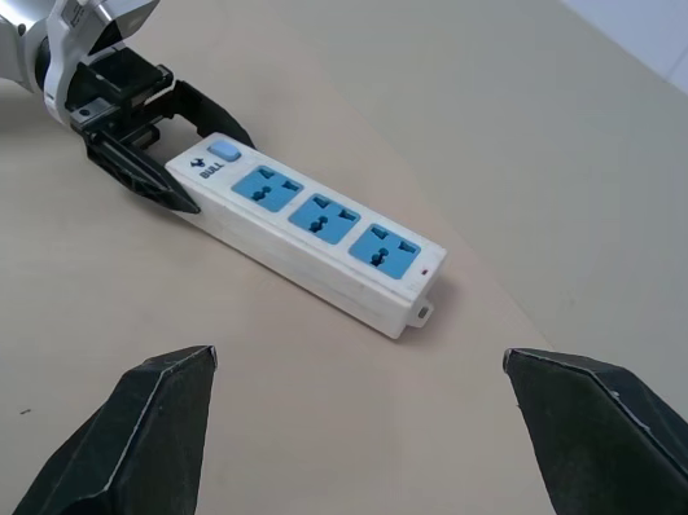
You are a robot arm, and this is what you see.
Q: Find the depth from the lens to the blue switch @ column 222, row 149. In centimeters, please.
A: Around 33.2 centimeters.
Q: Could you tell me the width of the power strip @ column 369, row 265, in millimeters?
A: Around 63 millimeters.
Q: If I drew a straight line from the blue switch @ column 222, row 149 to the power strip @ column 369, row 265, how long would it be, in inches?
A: Around 5.0 inches.
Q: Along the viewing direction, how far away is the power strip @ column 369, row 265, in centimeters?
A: Around 29.4 centimeters.
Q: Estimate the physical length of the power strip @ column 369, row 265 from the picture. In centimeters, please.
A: Around 17.7 centimeters.
